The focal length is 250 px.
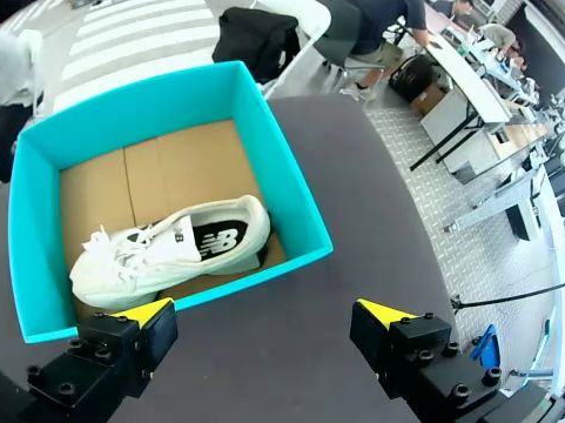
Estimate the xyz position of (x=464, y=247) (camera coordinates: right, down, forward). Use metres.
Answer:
(1.411, 0.268, 1.517)

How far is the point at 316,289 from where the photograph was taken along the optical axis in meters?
0.37

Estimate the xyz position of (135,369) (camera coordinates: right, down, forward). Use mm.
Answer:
(-50, 56, 62)

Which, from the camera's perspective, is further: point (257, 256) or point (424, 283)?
point (424, 283)

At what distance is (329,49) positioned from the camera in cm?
107.8

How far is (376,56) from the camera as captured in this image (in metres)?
1.16

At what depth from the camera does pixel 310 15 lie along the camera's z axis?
773 mm

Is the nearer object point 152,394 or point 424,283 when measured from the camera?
point 152,394

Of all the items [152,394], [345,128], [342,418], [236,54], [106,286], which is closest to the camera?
[106,286]

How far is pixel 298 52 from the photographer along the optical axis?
90.8 cm

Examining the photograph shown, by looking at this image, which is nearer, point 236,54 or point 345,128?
point 345,128

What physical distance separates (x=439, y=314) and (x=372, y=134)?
425 millimetres

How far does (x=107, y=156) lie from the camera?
35.1 cm

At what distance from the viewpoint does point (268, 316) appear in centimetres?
34.2

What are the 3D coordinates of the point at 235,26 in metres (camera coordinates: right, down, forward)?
(-0.185, -0.795, 0.829)

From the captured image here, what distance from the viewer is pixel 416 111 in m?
1.87

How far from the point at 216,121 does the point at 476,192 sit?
93.34 inches

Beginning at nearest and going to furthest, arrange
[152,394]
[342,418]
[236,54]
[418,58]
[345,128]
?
1. [152,394]
2. [342,418]
3. [345,128]
4. [236,54]
5. [418,58]

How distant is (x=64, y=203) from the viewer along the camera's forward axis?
304 millimetres

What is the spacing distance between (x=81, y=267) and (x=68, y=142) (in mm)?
209

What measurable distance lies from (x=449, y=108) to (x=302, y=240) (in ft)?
6.57

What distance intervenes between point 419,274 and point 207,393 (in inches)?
17.13

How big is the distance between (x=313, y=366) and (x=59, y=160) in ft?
1.80
